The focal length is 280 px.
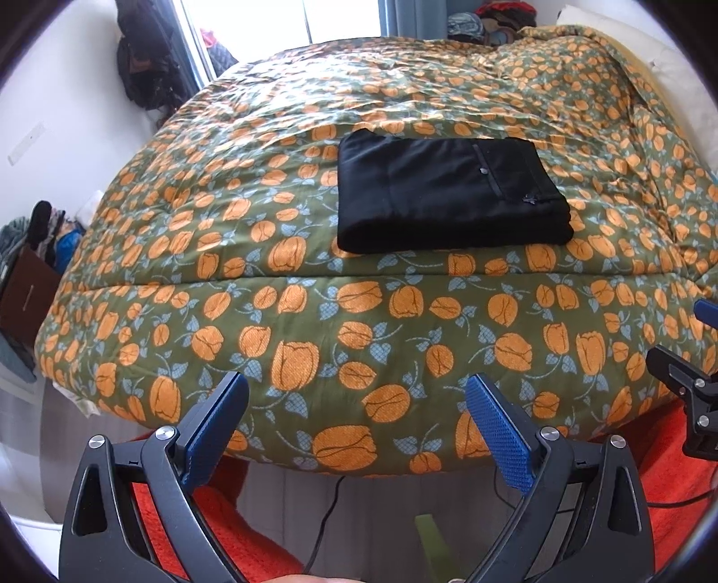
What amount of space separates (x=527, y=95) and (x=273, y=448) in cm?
105.0

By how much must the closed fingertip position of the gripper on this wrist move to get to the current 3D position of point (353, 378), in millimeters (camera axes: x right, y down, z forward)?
(-1, 38, 111)

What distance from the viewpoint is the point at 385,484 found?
0.60 m

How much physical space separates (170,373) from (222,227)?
21.8 cm

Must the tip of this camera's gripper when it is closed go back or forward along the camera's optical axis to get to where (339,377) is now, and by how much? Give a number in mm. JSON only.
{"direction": "forward", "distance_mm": 112}

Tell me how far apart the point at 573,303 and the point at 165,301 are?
1.691ft

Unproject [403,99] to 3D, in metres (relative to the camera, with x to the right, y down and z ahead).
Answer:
(0.121, -0.504, 0.569)

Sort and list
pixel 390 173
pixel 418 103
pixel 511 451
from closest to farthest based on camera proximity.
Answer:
1. pixel 511 451
2. pixel 390 173
3. pixel 418 103

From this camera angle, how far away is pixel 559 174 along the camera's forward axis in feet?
1.25

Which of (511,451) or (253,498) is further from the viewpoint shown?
(253,498)

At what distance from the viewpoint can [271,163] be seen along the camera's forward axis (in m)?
0.44

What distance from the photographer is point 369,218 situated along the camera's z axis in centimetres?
27.6

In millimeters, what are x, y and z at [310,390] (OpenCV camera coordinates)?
(-41, 85, 239)

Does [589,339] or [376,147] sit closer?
[589,339]

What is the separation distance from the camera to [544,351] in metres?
0.24

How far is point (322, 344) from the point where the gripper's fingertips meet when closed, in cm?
13.1

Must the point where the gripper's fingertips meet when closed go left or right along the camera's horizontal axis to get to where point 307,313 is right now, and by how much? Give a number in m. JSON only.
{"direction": "left", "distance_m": 0.048}

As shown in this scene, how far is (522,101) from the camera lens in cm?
56.0

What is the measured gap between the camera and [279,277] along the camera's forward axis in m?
0.31

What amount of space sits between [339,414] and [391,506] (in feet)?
1.84

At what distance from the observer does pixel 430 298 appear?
279 millimetres

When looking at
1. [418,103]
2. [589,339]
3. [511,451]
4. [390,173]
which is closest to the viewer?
[511,451]

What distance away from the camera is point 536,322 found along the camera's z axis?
0.837 ft

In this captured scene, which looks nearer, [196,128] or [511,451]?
[511,451]

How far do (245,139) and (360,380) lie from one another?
22.12 inches

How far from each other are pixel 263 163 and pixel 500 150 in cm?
39.3

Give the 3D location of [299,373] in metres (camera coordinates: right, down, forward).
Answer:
(-0.052, 0.071, 0.245)
